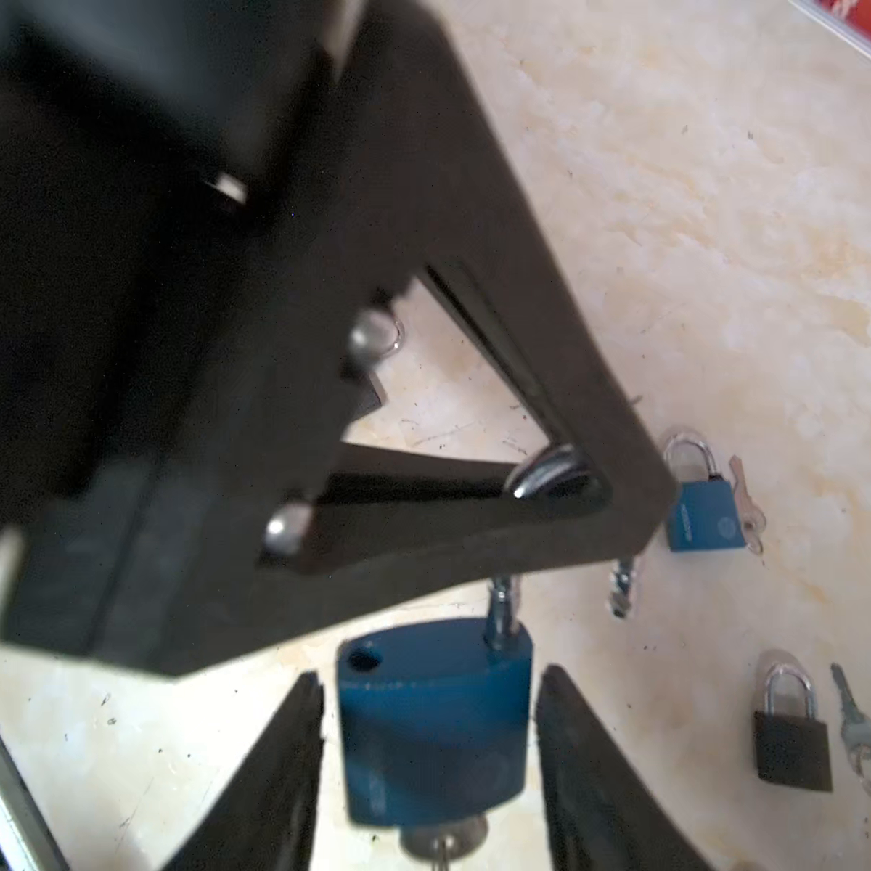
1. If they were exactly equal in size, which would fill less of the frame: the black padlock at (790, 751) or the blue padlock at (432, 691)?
the black padlock
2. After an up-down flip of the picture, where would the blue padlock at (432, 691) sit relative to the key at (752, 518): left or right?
left
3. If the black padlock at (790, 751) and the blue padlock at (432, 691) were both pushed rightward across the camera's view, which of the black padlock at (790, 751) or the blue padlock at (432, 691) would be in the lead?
the black padlock
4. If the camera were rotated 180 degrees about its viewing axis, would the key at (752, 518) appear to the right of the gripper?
no
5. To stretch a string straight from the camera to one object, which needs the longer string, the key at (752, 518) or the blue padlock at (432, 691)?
the key
